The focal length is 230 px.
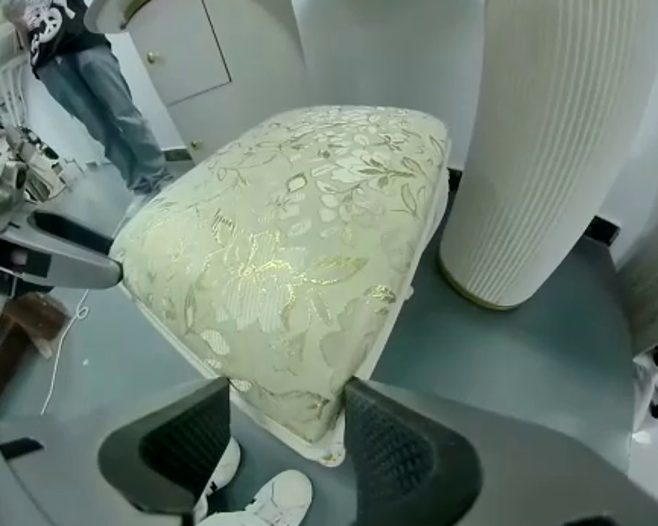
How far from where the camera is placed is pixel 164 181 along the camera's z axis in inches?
41.29

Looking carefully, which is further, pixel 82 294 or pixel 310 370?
pixel 82 294

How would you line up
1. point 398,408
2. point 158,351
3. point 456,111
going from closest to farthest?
point 398,408 < point 158,351 < point 456,111

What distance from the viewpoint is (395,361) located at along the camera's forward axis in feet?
1.845

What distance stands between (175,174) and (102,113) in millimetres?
646

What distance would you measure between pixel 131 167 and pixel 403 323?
1.483 m

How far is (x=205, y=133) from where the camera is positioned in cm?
47.2

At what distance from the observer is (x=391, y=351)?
0.576 m

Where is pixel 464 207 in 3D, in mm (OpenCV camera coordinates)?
(325, -132, 522)

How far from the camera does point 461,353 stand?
1.816 ft

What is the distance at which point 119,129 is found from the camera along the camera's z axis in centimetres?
76.7

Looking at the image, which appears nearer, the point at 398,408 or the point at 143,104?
the point at 398,408

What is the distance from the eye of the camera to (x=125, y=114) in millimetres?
724

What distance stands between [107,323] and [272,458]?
2.474 ft

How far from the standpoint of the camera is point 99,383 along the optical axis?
0.462 metres

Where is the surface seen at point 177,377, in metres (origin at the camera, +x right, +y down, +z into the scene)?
(-0.401, 0.313, 0.494)

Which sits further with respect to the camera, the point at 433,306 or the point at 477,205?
the point at 433,306

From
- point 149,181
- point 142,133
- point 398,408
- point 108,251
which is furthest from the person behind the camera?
point 149,181

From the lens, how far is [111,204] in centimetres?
117.1

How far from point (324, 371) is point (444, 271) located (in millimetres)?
670

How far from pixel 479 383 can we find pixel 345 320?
24.56 inches

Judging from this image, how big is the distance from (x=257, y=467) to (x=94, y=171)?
3166 millimetres

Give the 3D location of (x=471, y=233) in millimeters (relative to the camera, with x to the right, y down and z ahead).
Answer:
(339, -71, 516)
